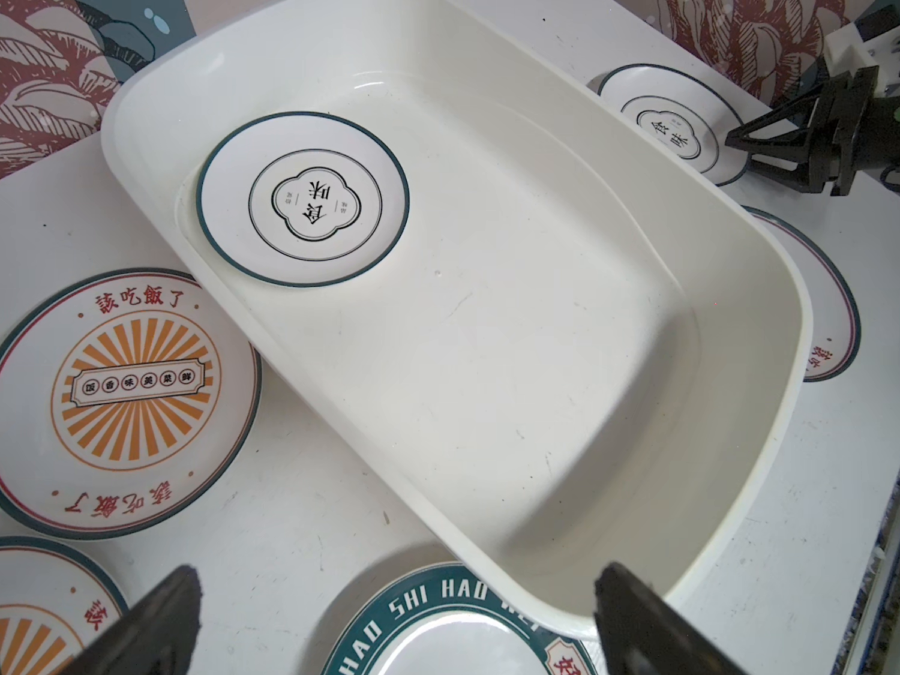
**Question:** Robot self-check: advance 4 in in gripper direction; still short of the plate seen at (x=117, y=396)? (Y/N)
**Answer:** Y.

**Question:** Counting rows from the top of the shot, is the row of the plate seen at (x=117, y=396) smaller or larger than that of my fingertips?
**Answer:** Smaller.

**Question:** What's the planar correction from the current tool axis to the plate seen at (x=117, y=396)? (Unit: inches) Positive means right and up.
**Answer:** -7.7, -2.7

